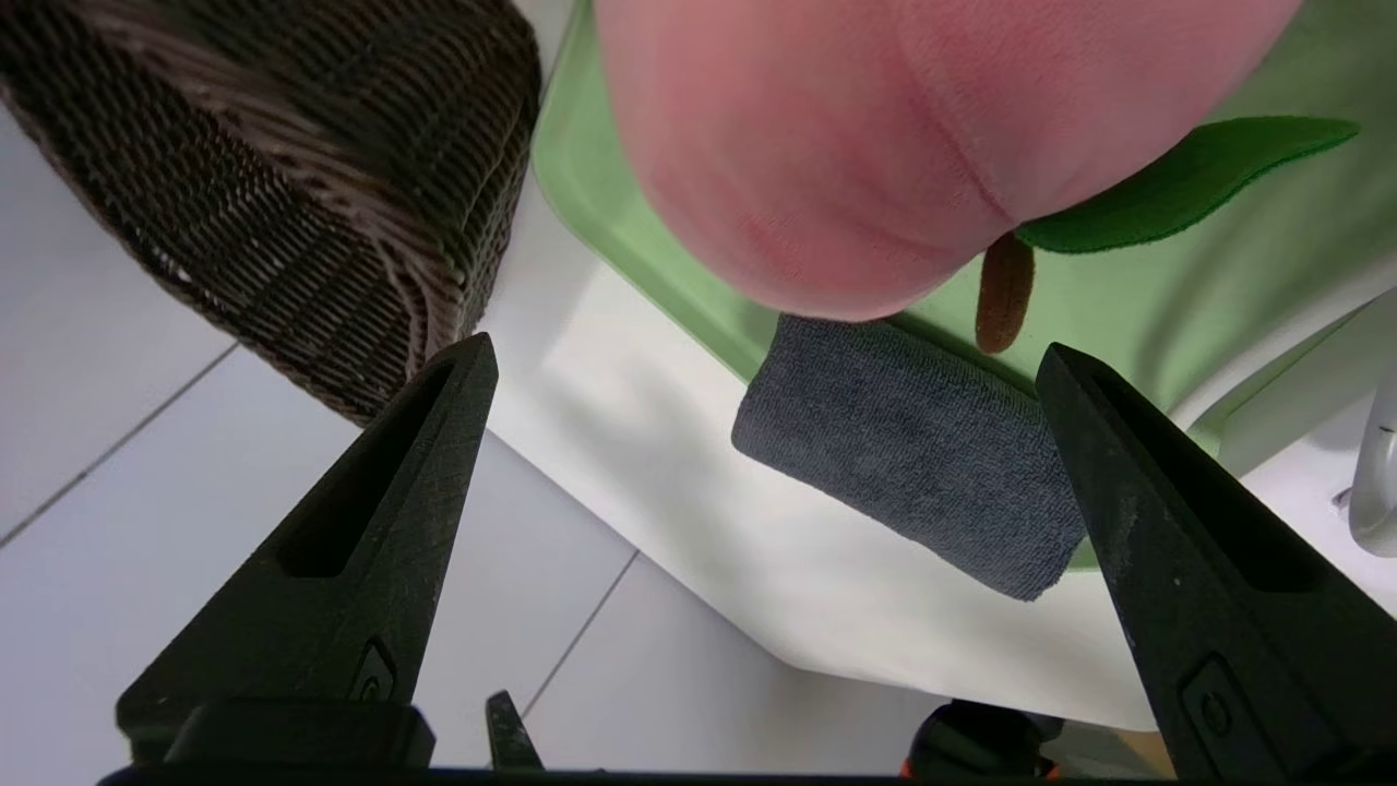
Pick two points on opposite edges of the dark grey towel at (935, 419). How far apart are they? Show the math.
True size ≈ 6.2 cm
Edge pixels: (881, 521), (967, 362)
Size in the image = √((967 − 881)² + (521 − 362)²) = 181 px
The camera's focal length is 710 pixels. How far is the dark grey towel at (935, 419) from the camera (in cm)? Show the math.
Depth = focal length × true size / size in the image = 710 × 6.2 / 181 = 24.3 cm
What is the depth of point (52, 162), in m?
0.294
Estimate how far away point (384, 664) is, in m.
0.078
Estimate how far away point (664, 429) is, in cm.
44.4
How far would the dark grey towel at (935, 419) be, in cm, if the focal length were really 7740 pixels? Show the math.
Depth = focal length × true size / size in the image = 7740 × 6.2 / 181 = 265.1 cm
